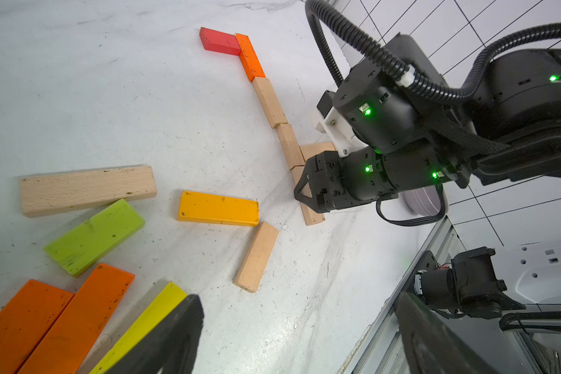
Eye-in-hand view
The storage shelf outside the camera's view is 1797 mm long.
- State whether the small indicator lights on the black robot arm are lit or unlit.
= Lit
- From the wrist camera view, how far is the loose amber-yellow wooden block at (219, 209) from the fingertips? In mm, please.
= 182
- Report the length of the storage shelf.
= 1797 mm
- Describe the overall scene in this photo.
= A black robot arm with glowing green lights reaches in from the right towards a line of plain and coloured wooden blocks. More blocks in orange, green, yellow and bare wood are scattered across the left and middle of the view. Dark gripper fingers show at the bottom edge, and a white panel with dark grid lines is at the upper right.
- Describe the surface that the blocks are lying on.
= A white, marble-patterned tabletop
